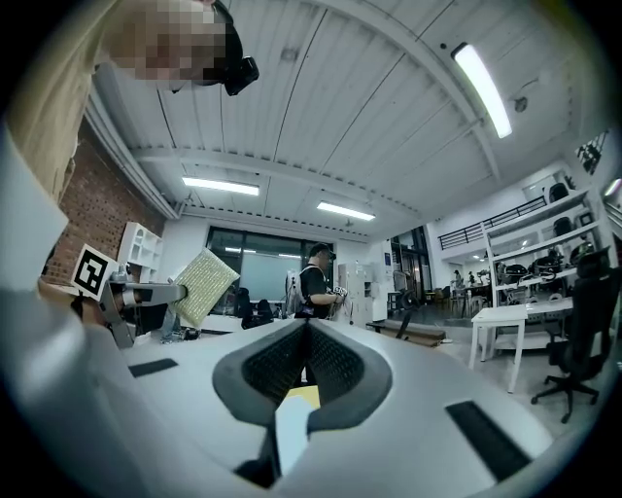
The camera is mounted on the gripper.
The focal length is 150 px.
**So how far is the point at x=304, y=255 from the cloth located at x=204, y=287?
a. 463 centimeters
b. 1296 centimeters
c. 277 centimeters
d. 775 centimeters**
a

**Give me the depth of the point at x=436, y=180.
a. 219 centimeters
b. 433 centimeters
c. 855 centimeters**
a

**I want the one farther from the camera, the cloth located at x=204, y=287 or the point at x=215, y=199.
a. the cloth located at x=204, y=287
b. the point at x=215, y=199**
b

